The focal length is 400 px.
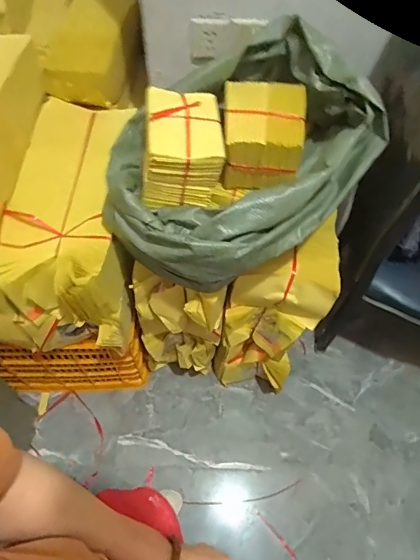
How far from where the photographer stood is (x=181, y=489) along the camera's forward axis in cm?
127.5

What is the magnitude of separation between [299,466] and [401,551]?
389mm

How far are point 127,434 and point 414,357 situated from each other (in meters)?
1.12

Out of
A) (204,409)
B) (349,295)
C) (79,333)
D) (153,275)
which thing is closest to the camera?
(153,275)

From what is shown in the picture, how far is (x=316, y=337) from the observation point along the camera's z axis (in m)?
1.50

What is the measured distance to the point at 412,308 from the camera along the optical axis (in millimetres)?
1124

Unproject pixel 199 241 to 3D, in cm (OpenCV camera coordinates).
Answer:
(-1.8, -6.5, 66.7)

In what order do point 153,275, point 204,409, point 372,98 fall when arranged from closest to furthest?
point 372,98, point 153,275, point 204,409

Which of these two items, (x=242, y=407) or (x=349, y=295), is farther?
(x=242, y=407)

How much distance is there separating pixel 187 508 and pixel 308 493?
0.39 meters

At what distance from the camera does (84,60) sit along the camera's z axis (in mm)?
1076

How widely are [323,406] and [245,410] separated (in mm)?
278

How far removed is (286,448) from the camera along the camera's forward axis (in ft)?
4.35

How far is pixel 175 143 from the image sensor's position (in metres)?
0.66

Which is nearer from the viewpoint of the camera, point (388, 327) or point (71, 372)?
point (71, 372)

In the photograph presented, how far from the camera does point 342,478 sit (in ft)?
4.31

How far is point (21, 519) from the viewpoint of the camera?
31.8 cm

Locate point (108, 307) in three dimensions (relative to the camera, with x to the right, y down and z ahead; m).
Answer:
(-0.232, 0.062, 0.899)

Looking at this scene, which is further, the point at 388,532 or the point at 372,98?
the point at 388,532

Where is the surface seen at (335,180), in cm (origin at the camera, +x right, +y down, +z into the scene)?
(24.2, -19.2, 76.2)

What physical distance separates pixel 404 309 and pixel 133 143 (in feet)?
2.87

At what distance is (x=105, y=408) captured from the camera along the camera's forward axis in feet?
4.56

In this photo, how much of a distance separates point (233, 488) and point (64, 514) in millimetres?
1086
